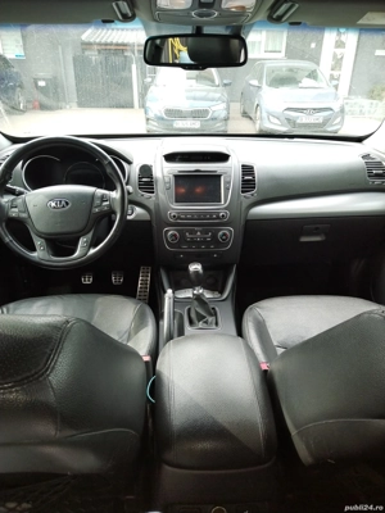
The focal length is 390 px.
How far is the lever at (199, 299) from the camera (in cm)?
110.5
